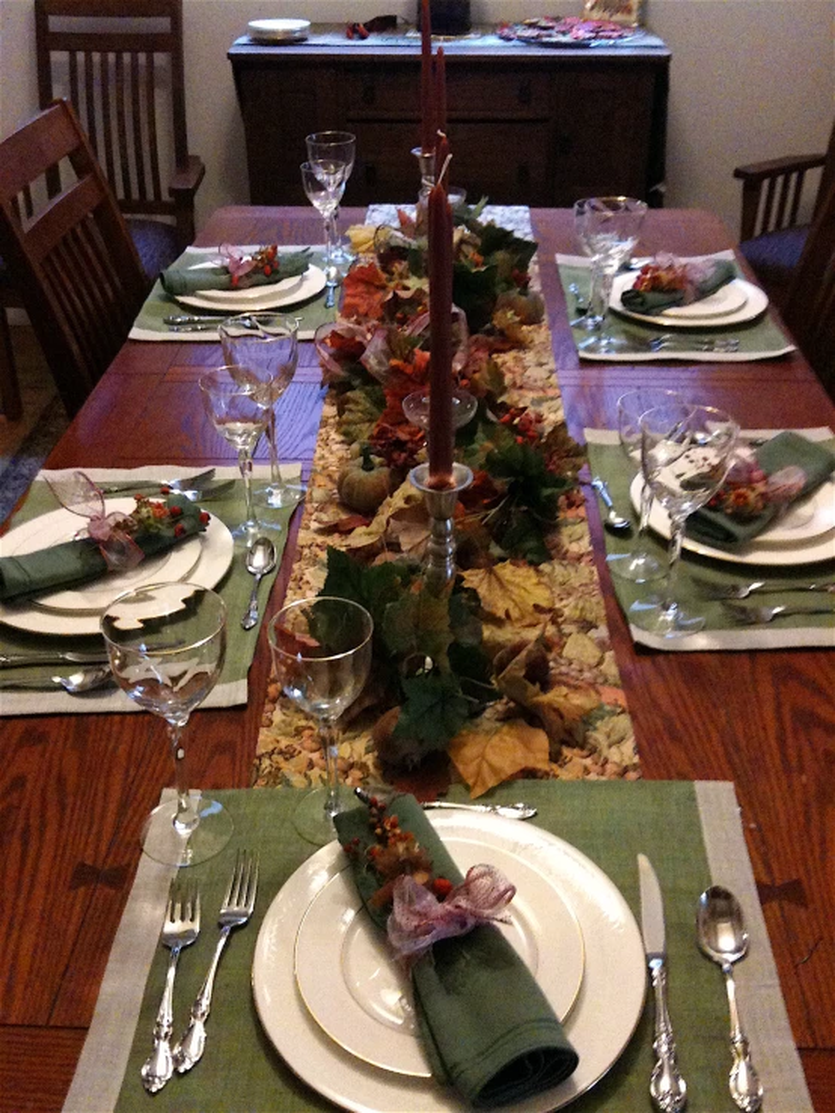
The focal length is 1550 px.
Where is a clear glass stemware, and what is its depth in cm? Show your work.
Position in the image: (171, 689)
Edges: (159, 586), (189, 863)
Size in the image = sqrt((189 - 159)**2 + (863 - 586)**2) = 279 px
Physical size ~ 22.2 cm
Distance from the camera = focal length * physical size / size in the image = 1550 * 22.2 / 279 = 123.3 cm
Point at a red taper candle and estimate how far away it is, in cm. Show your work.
Position in the image: (440, 330)
Edges: (440, 140), (440, 487)
Size in the image = 487 - 140 = 347 px
Physical size ~ 27.4 cm
Distance from the camera = focal length * physical size / size in the image = 1550 * 27.4 / 347 = 122.4 cm
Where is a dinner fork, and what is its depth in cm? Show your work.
Position in the image: (226, 922)
Edges: (181, 1073), (252, 854)
Size in the image = sqrt((252 - 181)**2 + (1073 - 854)**2) = 230 px
Physical size ~ 17.1 cm
Distance from the camera = focal length * physical size / size in the image = 1550 * 17.1 / 230 = 115.2 cm
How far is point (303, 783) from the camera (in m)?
1.281
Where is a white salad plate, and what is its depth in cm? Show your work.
Position in the image: (383, 985)
Edges: (302, 994), (576, 919)
Size in the image = sqrt((576 - 302)**2 + (994 - 919)**2) = 284 px
Physical size ~ 20.1 cm
Distance from the camera = focal length * physical size / size in the image = 1550 * 20.1 / 284 = 109.7 cm
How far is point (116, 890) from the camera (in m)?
1.199
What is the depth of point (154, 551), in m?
1.531
